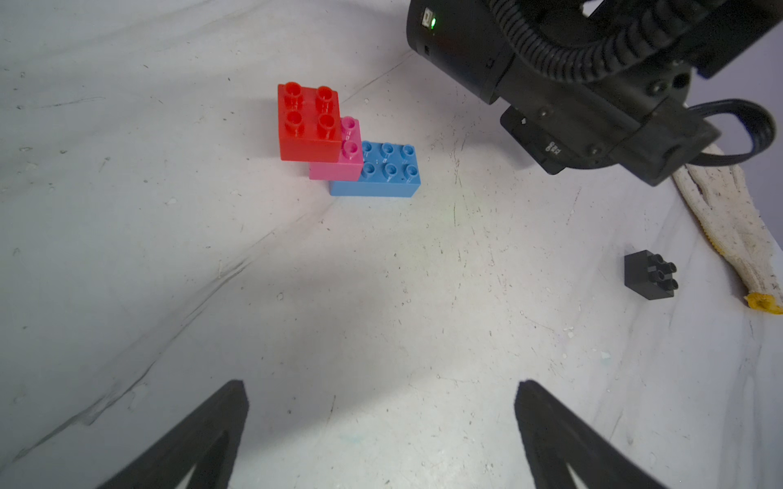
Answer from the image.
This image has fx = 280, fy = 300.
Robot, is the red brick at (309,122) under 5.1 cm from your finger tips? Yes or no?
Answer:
no
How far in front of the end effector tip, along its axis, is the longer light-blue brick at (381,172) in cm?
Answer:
13.0 cm
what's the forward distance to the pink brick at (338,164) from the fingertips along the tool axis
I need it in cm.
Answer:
10.3 cm
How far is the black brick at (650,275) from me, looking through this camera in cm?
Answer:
24.6 cm
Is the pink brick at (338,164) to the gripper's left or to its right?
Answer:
left
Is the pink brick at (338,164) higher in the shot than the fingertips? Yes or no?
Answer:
yes
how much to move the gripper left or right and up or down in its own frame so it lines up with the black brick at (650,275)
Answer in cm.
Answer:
right by 23.8 cm, down by 4.9 cm
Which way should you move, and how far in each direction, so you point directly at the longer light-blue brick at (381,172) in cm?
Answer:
left by 0.3 cm, up by 4.1 cm
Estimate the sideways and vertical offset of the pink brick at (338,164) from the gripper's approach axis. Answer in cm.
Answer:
left by 2.7 cm, up by 5.2 cm
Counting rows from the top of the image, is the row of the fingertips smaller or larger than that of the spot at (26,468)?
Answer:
smaller
